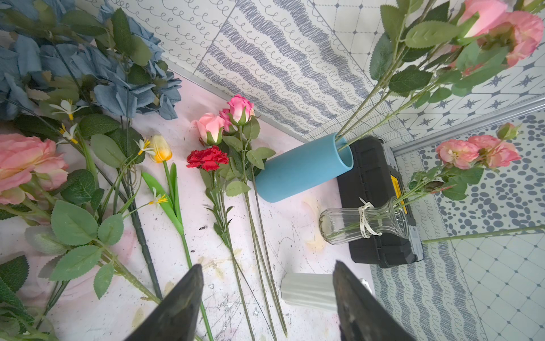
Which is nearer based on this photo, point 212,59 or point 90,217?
point 90,217

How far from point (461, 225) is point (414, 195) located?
1.071ft

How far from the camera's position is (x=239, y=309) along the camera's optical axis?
13.87 inches

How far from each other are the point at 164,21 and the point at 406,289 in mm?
1034

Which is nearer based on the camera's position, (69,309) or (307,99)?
(69,309)

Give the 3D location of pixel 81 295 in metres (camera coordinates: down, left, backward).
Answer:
(0.146, 0.224, -0.229)

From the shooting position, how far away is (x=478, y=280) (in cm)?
57.6

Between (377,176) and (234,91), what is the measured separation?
0.535m

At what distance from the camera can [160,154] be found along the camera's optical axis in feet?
1.020

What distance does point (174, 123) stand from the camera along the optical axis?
0.374 m

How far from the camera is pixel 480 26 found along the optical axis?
265mm

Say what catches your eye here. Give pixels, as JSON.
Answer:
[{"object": "fuller salmon bloom", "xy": [23, 162]}]

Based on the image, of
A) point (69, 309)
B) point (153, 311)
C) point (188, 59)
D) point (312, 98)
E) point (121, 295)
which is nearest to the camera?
point (153, 311)

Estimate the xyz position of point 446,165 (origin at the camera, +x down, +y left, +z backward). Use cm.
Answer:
(-0.1, -42.1, -45.1)

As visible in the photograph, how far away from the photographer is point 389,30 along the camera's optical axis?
24.8 centimetres

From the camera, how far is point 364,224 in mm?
502

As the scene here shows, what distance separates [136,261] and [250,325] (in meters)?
0.230

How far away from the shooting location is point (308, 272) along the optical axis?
0.505m
